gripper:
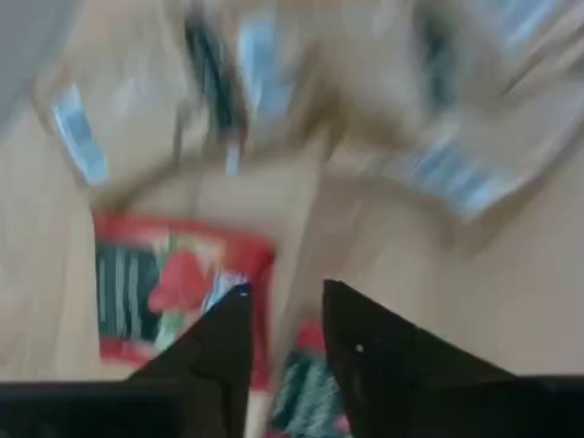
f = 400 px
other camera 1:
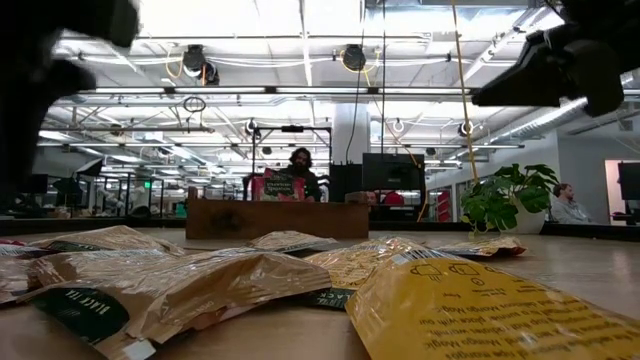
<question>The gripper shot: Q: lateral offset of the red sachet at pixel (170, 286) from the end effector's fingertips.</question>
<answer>Left: 4.1 cm.</answer>
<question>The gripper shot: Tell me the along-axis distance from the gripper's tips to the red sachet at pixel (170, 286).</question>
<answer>Approximately 4.4 cm.</answer>
